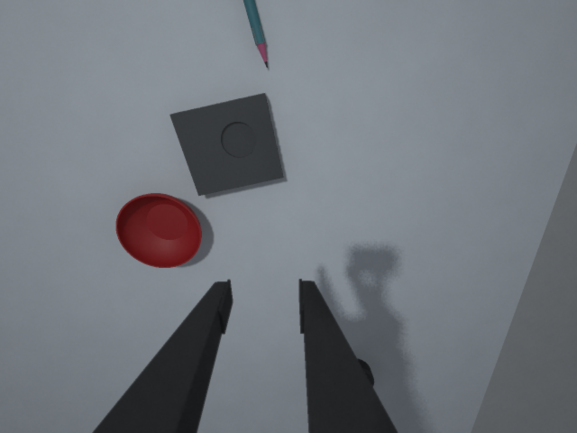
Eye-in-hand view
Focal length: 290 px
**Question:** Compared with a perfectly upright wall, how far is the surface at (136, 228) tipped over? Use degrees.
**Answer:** Roughly 48 deg.

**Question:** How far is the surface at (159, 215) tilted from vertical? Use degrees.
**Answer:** Roughly 90 deg.

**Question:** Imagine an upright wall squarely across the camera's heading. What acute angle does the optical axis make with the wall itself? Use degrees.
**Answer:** Roughly 24 deg.

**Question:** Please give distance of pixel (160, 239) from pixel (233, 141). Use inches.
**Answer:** Roughly 6.4 inches.

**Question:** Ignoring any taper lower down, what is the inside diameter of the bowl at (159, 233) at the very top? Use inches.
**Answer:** Roughly 3.6 inches.

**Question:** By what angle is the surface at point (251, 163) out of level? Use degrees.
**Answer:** Roughly 0 deg.

